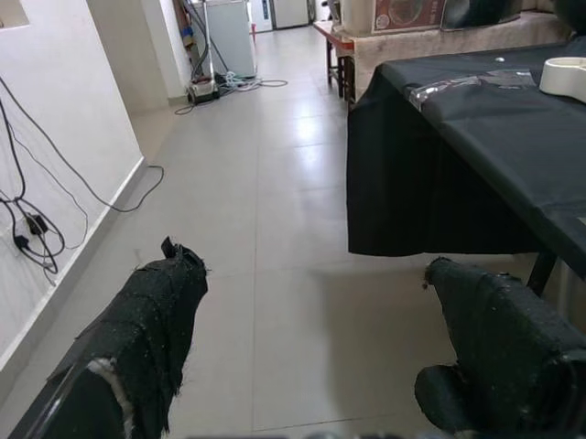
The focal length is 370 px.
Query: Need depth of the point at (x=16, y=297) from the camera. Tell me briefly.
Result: Depth: 992 millimeters.
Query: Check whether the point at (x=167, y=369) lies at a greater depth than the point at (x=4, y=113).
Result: No.
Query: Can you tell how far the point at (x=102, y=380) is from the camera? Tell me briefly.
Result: It's about 60 millimeters away.
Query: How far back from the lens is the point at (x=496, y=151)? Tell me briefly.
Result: Its depth is about 364 millimeters.
